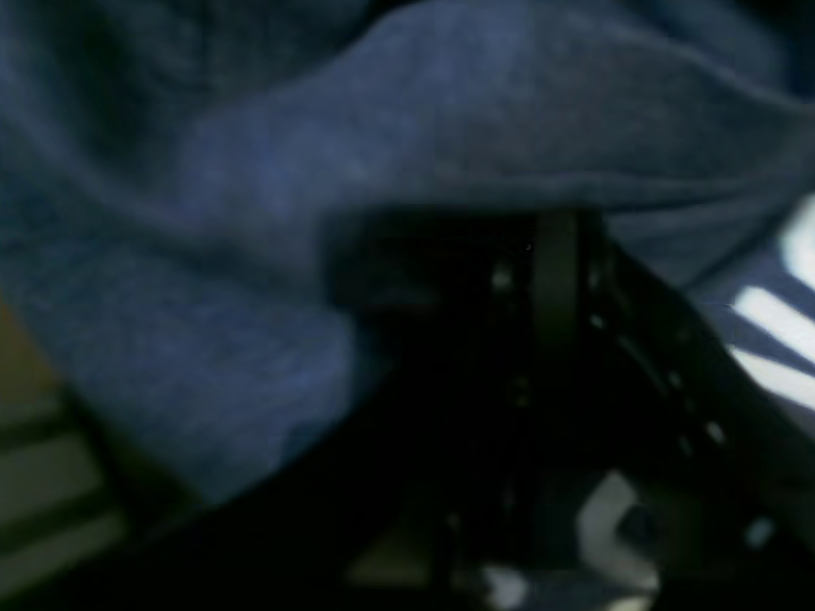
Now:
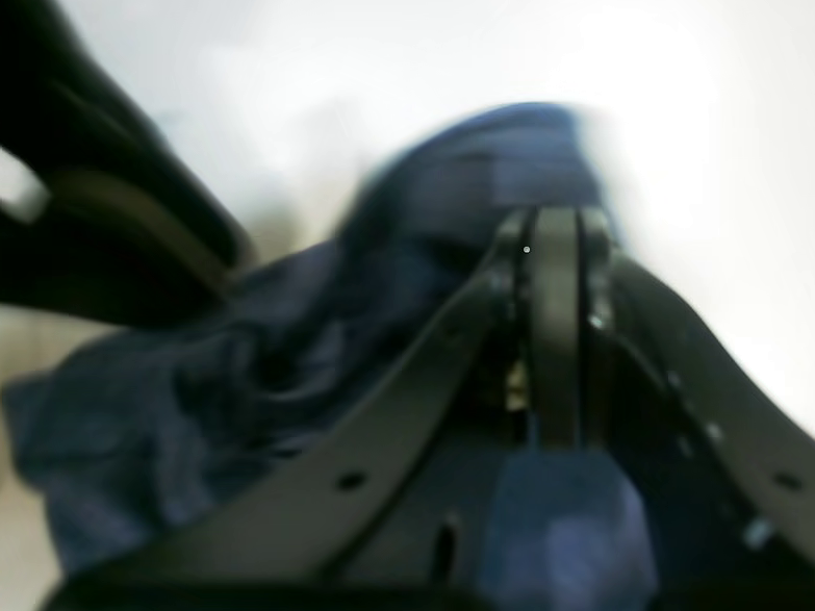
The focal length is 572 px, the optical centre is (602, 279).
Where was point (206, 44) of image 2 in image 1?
out of view
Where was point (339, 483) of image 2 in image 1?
on the gripper
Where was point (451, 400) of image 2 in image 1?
on the gripper
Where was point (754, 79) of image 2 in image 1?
out of view
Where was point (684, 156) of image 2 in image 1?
out of view
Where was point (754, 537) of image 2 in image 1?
on the gripper
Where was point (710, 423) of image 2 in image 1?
on the gripper
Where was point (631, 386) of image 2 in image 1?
on the gripper
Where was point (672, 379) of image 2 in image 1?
on the gripper
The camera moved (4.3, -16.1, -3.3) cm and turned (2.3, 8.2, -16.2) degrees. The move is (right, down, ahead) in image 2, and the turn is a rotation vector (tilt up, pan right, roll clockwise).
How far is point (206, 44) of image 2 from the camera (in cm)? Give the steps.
Same point in image 1: out of view, so can't triangulate
Estimated depth ~ 20.3 cm
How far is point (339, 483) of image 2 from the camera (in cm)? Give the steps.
Same point in image 1: it moves with the camera, so can't triangulate
Estimated depth ~ 5.6 cm
